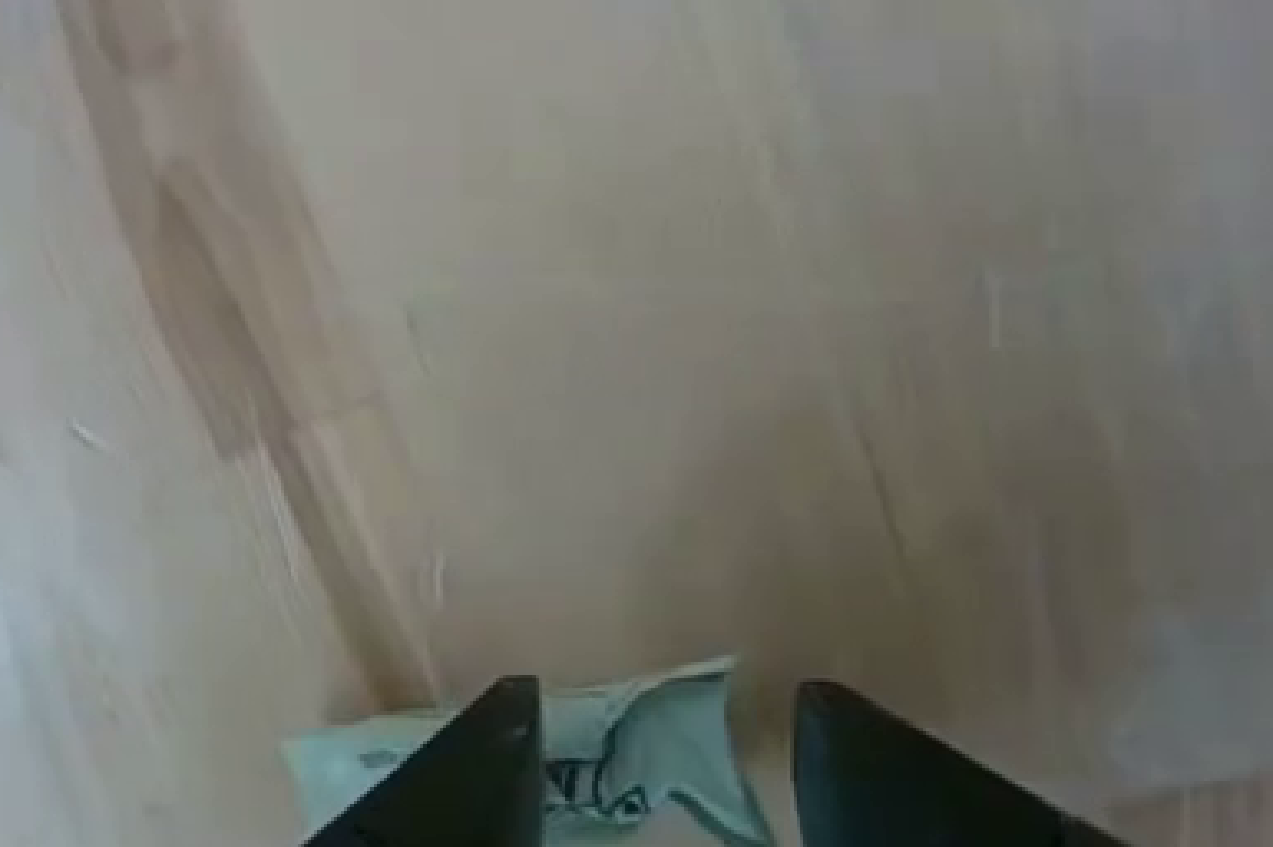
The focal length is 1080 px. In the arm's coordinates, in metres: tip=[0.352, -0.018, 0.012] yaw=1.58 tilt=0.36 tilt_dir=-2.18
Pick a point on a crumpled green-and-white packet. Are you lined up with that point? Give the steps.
Crumpled green-and-white packet: pixel (600, 769)
Where the gripper would land: (684, 711)
Offset right in the image ≈ -0.009 m
Offset up in the image ≈ -0.008 m
Image right, in the arm's axes = (cos(yaw), sin(yaw)) = (cos(1.58), sin(1.58)) = (-0.009, 1.000)
Image up, in the arm's axes = (-sin(yaw), cos(yaw)) = (-1.000, -0.009)
Move = offset right × image right + offset up × image up = -0.009 × (-0.009, 1.000) + (-0.008) × (-1.000, -0.009) = (0.008, -0.009) m
Goal = tip + move = (0.352, -0.018) + (0.008, -0.009) = (0.360, -0.027) m
Length of the move = √(0.008² + (-0.009)²) = 0.012 m
Lined up (within 0.02 m)? 0.012 < 0.02, so yes
